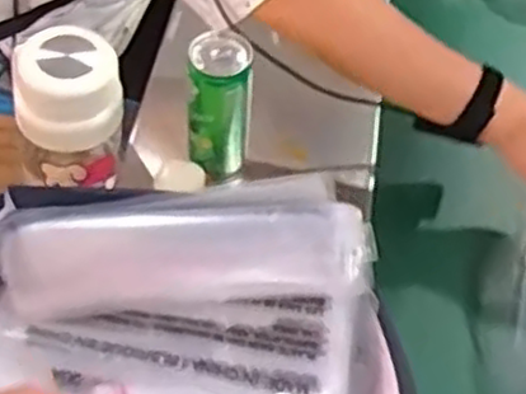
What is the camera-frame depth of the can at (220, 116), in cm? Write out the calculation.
Edge pixels: (219, 31), (219, 182)
True size across the view ≈ 14.0 cm
Size in pixels = 182 - 31 = 151 px
Focal length ≈ 880 px
Depth = focal length · true size / size in pixels = 880 · 14.0 / 151 = 81.6 cm
